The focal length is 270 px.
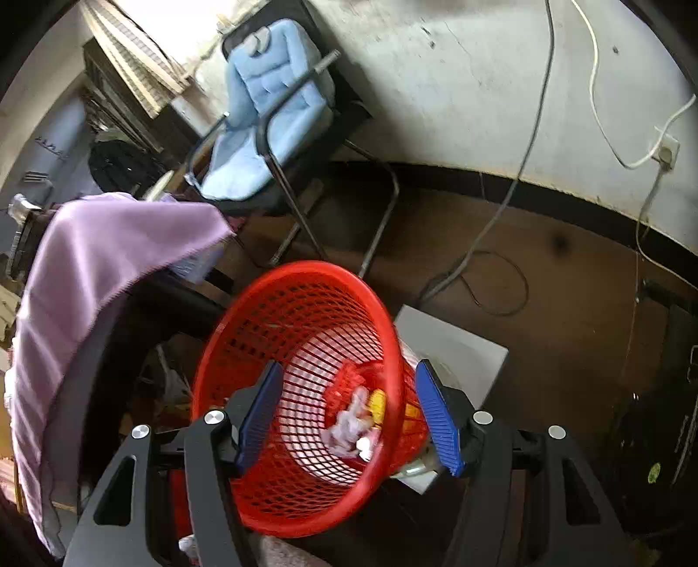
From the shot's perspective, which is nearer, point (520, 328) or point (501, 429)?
point (501, 429)

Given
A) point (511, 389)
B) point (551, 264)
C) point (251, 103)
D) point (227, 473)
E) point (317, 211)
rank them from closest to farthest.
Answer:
point (227, 473) → point (511, 389) → point (551, 264) → point (251, 103) → point (317, 211)

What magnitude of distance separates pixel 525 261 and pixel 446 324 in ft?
1.190

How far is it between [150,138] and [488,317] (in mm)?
2329

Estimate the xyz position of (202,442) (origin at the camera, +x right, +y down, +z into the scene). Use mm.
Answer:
(-42, 41, 60)

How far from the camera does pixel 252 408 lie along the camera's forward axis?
80 millimetres

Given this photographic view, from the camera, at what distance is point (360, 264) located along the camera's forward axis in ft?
3.076

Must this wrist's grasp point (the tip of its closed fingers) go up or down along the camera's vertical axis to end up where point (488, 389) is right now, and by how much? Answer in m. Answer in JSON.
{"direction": "down", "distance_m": 0.150}

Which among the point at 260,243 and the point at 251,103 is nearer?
the point at 251,103

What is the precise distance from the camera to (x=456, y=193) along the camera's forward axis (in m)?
0.890

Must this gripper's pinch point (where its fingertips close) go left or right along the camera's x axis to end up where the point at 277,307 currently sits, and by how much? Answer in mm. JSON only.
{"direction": "left", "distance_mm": 72}

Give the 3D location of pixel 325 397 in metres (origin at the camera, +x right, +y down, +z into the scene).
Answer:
(-0.029, 0.118, 0.302)

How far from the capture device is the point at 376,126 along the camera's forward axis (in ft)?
2.578

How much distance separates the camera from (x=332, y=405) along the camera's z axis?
29.5cm

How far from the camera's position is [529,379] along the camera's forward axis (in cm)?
54.4

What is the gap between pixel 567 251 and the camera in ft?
2.006

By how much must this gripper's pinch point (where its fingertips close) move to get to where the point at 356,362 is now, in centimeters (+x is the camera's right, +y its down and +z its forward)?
(0.6, 3.7, 17.2)

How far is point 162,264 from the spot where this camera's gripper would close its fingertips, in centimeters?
17.5

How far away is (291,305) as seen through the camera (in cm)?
25.4

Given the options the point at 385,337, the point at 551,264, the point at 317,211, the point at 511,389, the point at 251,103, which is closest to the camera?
the point at 385,337

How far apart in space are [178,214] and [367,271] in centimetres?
74.7

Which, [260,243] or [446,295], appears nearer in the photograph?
[446,295]

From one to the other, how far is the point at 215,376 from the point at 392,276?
690mm

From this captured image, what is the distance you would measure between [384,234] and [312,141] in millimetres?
462

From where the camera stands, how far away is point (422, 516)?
459mm

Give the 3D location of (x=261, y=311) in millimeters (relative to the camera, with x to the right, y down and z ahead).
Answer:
(-89, 13, 257)

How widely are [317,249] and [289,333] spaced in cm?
43.7
